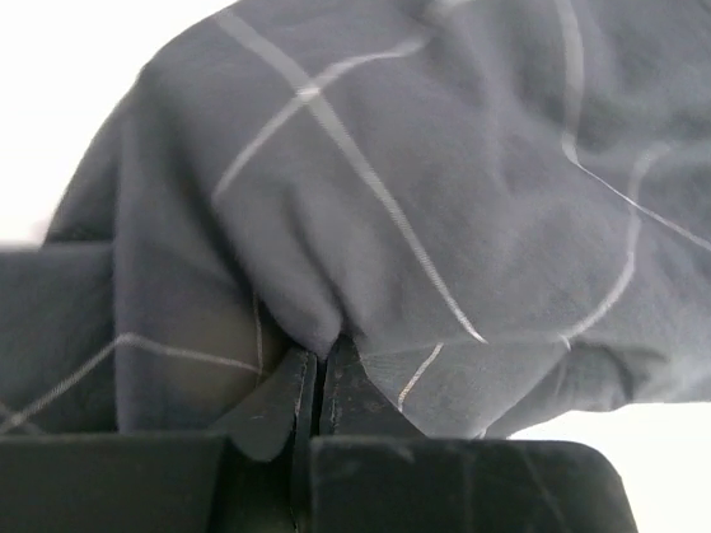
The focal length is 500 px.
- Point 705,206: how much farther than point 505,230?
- 41mm behind.
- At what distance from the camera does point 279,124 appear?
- Approximately 127mm.
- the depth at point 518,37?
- Depth: 164mm.
